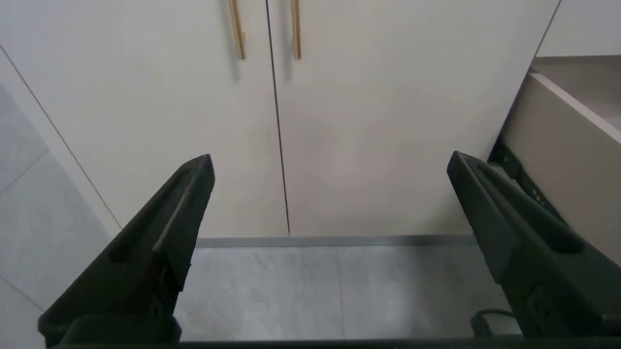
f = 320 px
**Question:** Distance of the surface at x=488, y=310 from the lens?
**Answer:** 757 mm.

**Question:** Depth-wise, the surface at x=612, y=211 or the surface at x=376, y=234: which comes first?
**Answer:** The surface at x=612, y=211.

**Question:** Out of the surface at x=88, y=17 and the surface at x=417, y=188, which is closer in?
**Answer:** The surface at x=88, y=17.

**Question:** distance from the surface at x=612, y=211 to the cabinet doors seen at x=281, y=115?
**Answer:** 482 mm.

